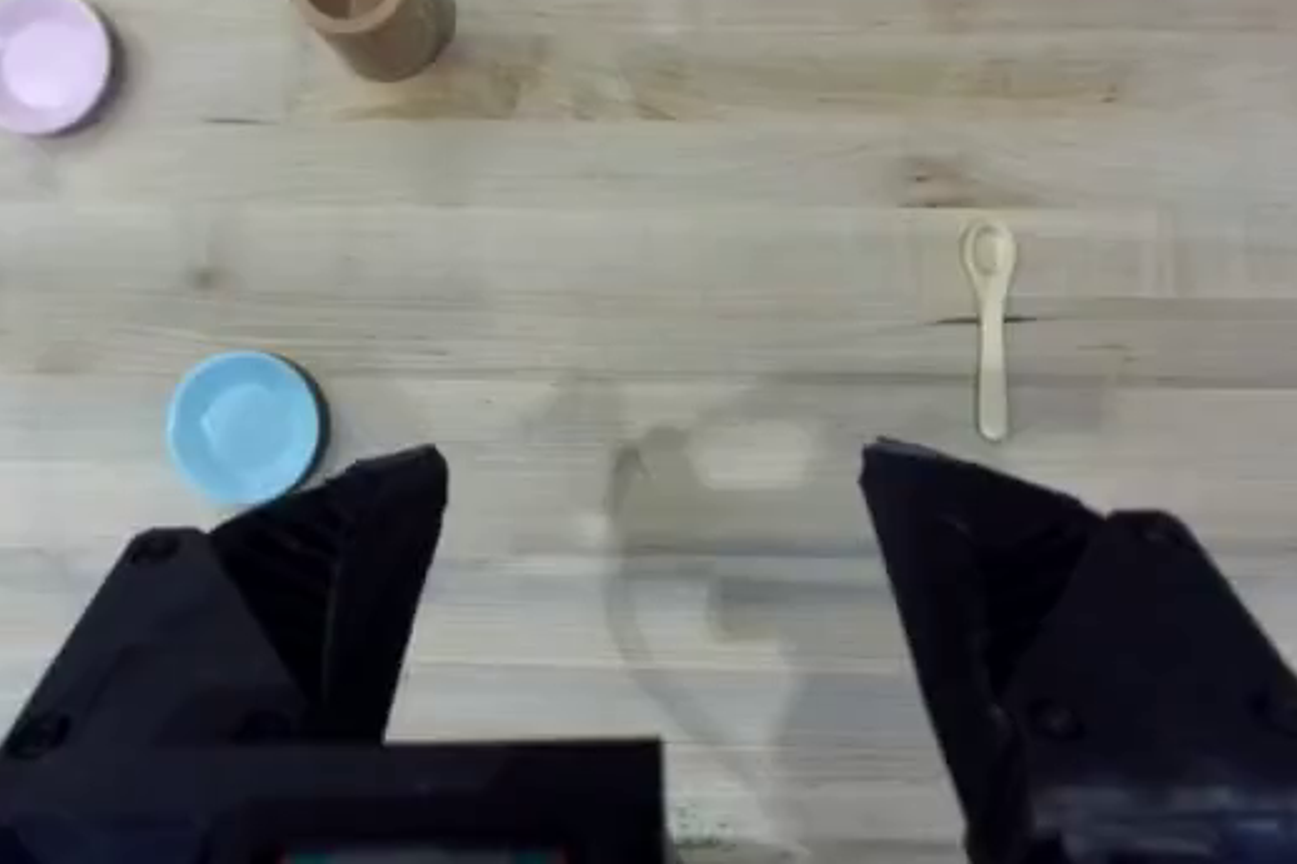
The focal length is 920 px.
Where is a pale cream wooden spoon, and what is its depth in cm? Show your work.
Position in the image: (990, 254)
Edge pixels: (989, 224), (989, 439)
Size in the image = 439 − 224 = 215 px
Physical size ≈ 11.0 cm
Depth = focal length × physical size / size in the image = 920 × 11.0 / 215 = 47.1 cm
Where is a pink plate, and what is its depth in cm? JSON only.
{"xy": [38, 48], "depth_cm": 48.6}
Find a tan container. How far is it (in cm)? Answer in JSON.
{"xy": [376, 8], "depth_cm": 45.6}
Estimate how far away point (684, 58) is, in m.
0.478
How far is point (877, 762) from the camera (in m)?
0.460
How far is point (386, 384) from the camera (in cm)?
47.6
